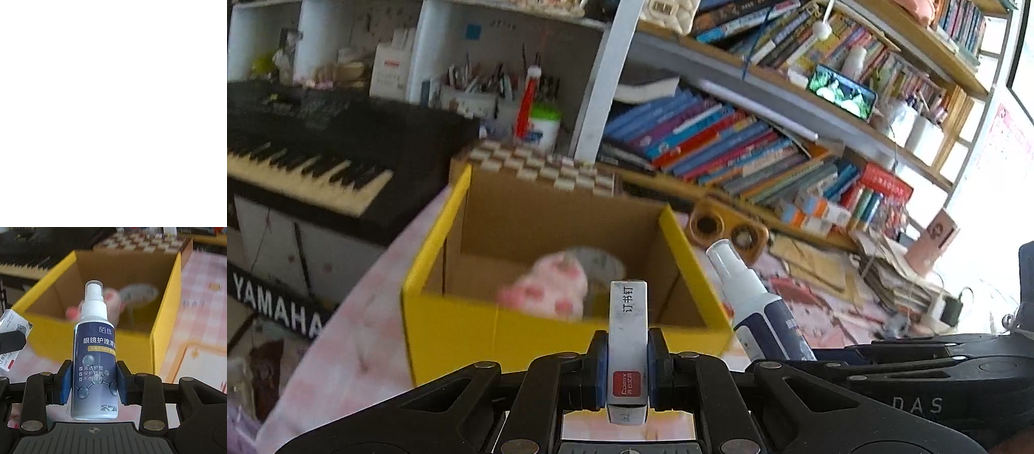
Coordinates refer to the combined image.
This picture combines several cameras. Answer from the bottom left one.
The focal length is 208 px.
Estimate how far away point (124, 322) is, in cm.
40.2
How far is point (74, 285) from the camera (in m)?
0.48
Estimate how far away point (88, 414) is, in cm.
10.9
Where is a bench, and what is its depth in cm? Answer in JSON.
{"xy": [225, 287], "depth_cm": 41.6}
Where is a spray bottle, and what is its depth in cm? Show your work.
Position in the image: (95, 367)
Opposite edges: (73, 351), (115, 350)
Apparent size = √((115 - 73)² + (351 - 350)²) = 42 px
Real size ≈ 2.7 cm
Distance = focal length · real size / apparent size = 208 · 2.7 / 42 = 13.4 cm
